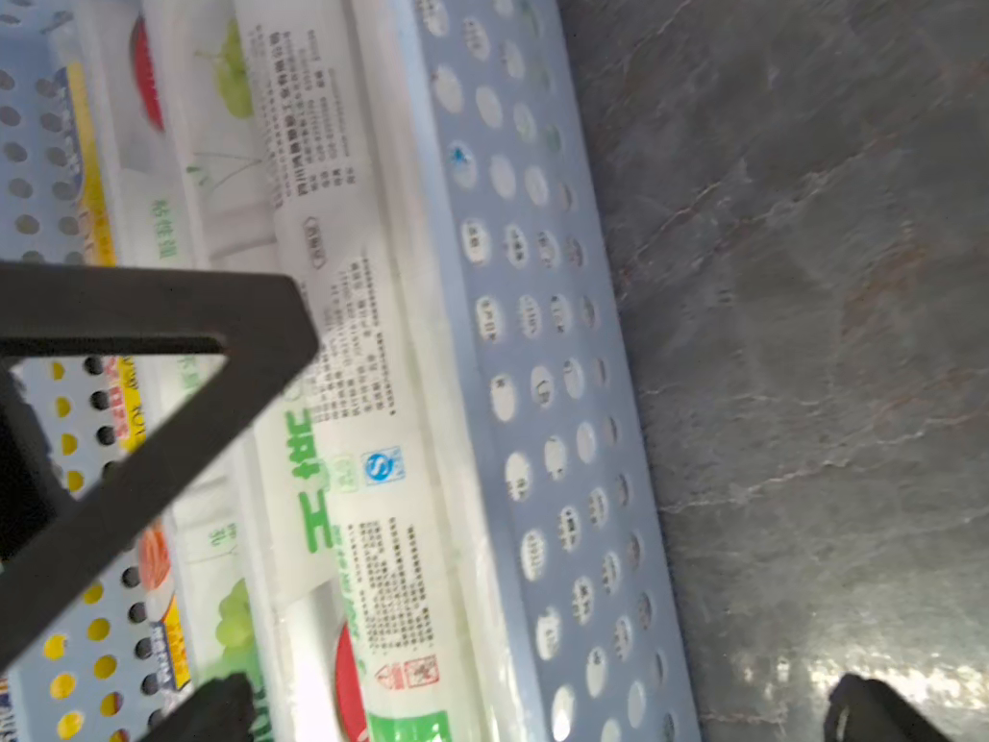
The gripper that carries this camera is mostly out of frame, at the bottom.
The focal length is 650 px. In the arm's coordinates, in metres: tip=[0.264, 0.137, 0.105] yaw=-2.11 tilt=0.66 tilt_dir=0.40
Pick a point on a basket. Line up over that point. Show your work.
Basket: at (591, 645)
Where the gripper would land: (723, 531)
Offset right in the image ≈ -0.013 m
Offset up in the image ≈ -0.011 m
Image right, in the arm's axes = (cos(yaw), sin(yaw)) = (cos(-2.11), sin(-2.11)) = (-0.513, -0.858)
Image up, in the arm's axes = (-sin(yaw), cos(yaw)) = (0.858, -0.513)
Move = offset right × image right + offset up × image up = -0.013 × (-0.513, -0.858) + (-0.011) × (0.858, -0.513) = (-0.003, 0.017) m
New position = tip + move = (0.264, 0.137) + (-0.003, 0.017) = (0.261, 0.154) m
Length of the move = √((-0.003)² + 0.017²) = 0.017 m
Already lined up (within 0.02 m)? 0.017 < 0.02, so yes
